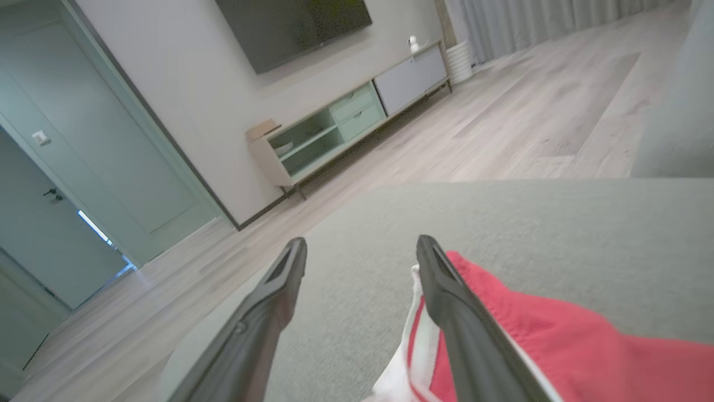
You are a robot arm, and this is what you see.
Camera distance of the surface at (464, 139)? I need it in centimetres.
152.8 cm

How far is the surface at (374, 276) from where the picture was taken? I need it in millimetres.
295 mm

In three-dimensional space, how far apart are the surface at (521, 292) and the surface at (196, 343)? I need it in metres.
0.431 m

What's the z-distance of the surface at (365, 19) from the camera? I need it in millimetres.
2283 mm

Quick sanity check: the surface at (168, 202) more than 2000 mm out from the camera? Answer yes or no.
Yes

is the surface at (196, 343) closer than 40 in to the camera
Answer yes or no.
Yes

